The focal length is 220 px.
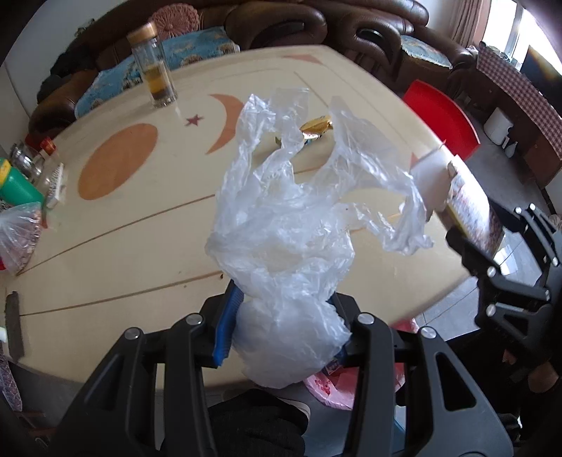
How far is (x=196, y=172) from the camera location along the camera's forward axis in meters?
0.283

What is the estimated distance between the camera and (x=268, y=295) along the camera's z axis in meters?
0.075

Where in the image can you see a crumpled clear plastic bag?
[291,225]

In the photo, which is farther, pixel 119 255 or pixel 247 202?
pixel 119 255

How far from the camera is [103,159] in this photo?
31.3 centimetres

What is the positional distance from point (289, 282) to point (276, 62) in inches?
23.78

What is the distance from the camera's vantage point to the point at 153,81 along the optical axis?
0.322m

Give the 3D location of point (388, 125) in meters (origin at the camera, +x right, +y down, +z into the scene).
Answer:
(0.200, -0.188, 0.336)

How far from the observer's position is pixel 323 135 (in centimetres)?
31.3

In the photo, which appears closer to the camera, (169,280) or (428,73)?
(169,280)

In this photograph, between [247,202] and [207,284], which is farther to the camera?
[207,284]

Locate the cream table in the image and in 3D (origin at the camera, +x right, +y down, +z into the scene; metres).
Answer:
(105,246), at (-0.250, 0.029, 0.231)

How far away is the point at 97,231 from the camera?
0.241m

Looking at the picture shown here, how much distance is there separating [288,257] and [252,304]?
23 millimetres

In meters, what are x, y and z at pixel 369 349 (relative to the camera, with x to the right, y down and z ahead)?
(0.029, 0.040, 0.058)

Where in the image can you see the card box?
(470, 207)

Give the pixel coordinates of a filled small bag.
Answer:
[17,239]

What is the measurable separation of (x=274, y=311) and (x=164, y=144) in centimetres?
35.8

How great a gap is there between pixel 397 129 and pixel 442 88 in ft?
5.558

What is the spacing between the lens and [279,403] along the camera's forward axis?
393 millimetres

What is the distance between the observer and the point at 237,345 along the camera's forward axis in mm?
76
